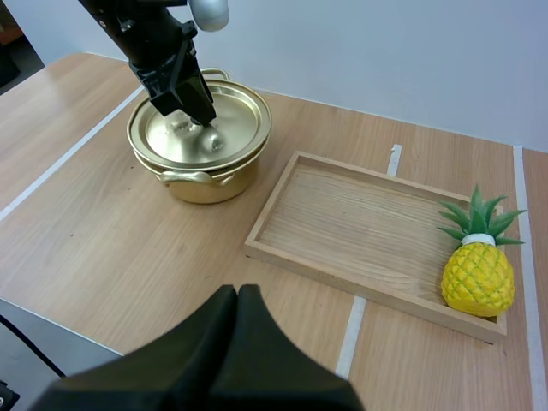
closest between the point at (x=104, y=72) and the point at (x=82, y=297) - The point at (x=82, y=297).
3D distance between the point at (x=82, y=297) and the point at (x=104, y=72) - 460 millimeters.
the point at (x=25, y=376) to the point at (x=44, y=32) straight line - 922 millimeters.
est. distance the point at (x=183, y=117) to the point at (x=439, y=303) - 349 millimeters.
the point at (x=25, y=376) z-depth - 952 millimeters.
